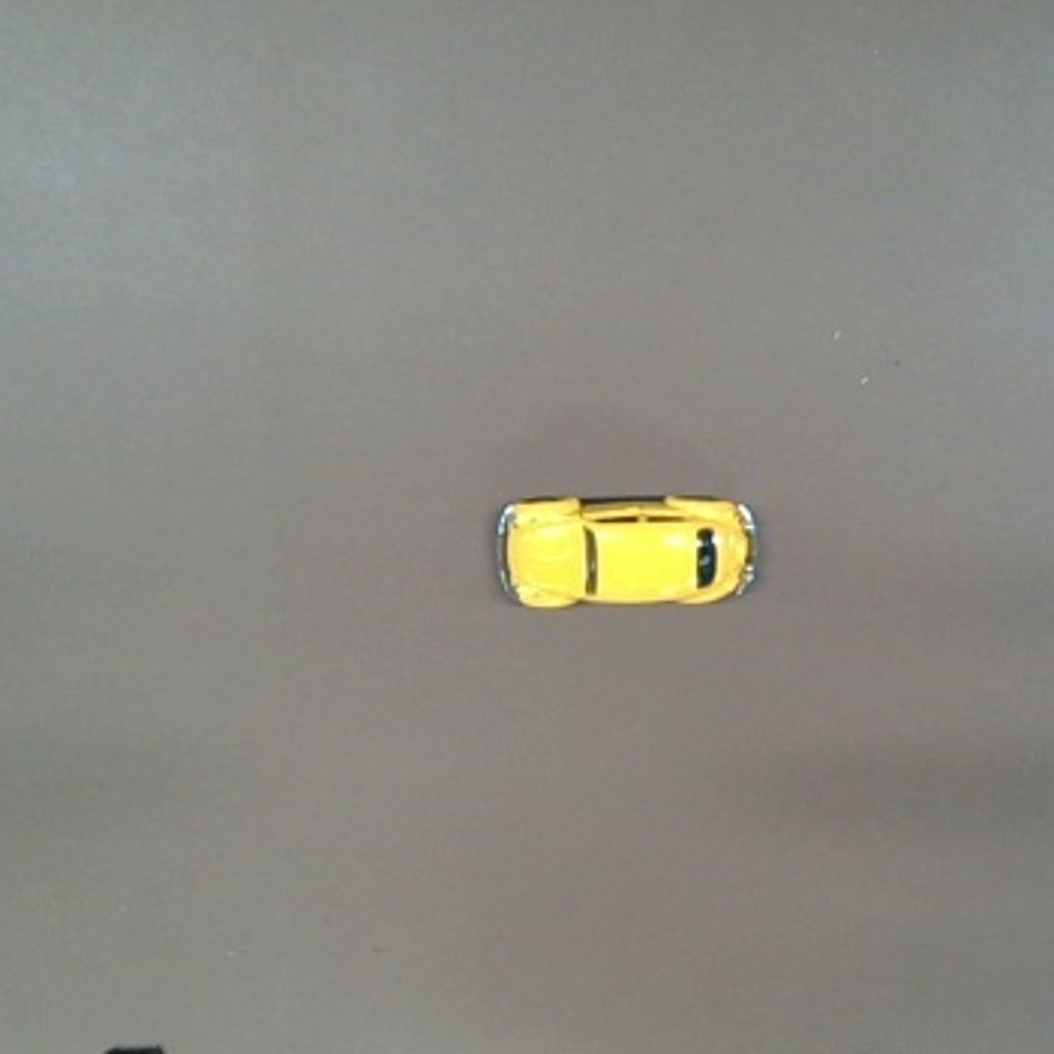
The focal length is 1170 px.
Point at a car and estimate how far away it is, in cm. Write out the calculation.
Pixel: (632, 548)
Edges: (500, 554), (755, 549)
Span in pixels = sqrt((755 - 500)^2 + (554 - 549)^2) = 255 px
True span: about 11.1 cm
Depth = focal length * true span / span in pixels = 1170 * 11.1 / 255 = 50.9 cm
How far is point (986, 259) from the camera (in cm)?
49.4
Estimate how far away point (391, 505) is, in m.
0.53
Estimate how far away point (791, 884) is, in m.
0.57
